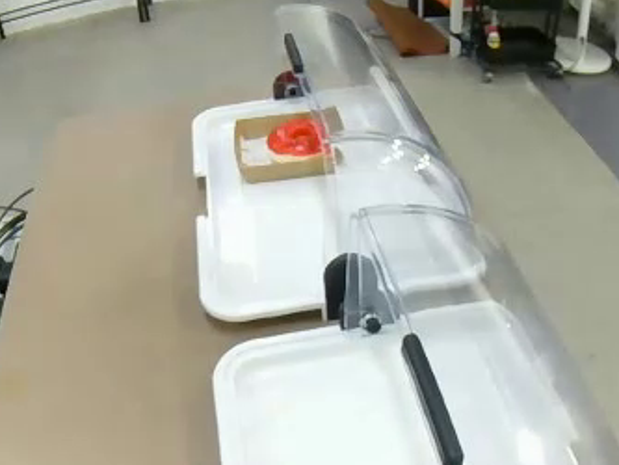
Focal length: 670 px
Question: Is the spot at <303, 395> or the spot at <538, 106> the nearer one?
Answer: the spot at <303, 395>

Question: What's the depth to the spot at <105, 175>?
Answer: about 94.3 centimetres

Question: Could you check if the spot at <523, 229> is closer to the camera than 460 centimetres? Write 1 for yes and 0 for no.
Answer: 1

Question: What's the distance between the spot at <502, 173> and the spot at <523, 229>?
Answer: about 32.6 centimetres

